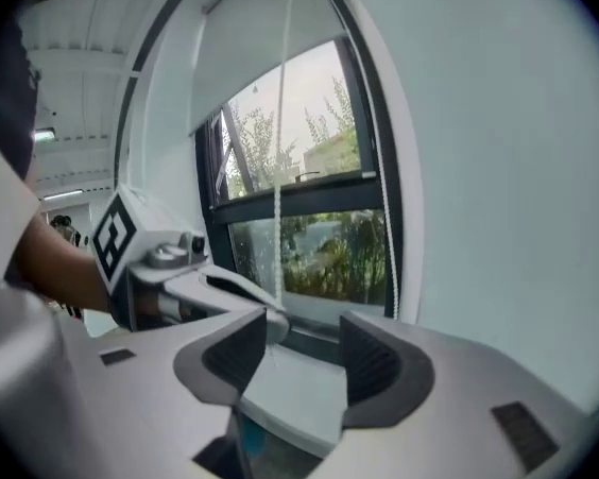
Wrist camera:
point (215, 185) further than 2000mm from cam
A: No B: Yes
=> A
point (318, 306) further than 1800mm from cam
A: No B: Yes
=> A
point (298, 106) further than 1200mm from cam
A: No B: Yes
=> A
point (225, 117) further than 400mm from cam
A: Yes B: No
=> A
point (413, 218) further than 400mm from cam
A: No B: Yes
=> A
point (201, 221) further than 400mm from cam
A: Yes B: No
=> A
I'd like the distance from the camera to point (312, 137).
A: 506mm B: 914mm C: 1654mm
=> A
